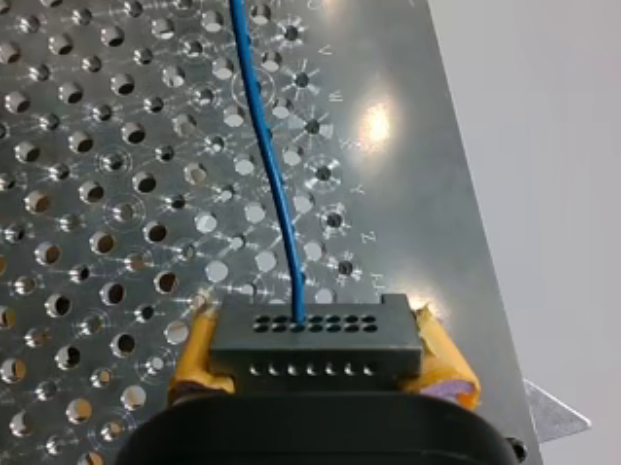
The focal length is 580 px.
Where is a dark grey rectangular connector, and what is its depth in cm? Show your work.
Location: (351, 351)
Edges: (213, 343), (419, 343)
Size in the image = 419 - 213 = 206 px
Real size: about 4.1 cm
Depth = focal length * real size / size in the image = 580 * 4.1 / 206 = 11.5 cm
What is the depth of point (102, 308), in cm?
22.4
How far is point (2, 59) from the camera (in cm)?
22.8
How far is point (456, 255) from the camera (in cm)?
24.4
